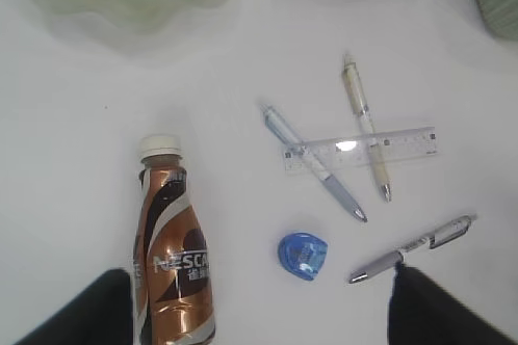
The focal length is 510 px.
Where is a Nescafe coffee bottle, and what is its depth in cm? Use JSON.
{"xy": [172, 269], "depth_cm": 37.3}
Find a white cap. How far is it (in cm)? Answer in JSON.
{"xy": [155, 144], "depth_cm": 40.1}
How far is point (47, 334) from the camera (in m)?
0.09
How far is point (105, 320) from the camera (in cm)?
10.0
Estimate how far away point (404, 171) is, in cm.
49.5
